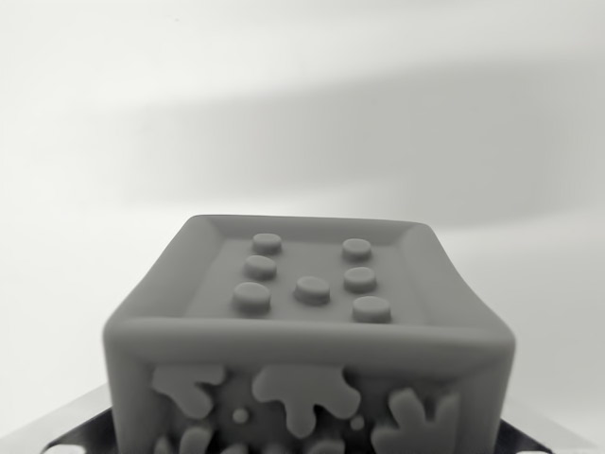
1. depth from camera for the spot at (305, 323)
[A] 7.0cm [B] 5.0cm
A
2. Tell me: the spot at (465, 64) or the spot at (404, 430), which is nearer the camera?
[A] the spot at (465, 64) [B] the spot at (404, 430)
B
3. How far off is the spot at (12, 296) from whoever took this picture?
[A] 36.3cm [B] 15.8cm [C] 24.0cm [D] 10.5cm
C
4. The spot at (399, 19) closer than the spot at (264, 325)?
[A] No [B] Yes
A
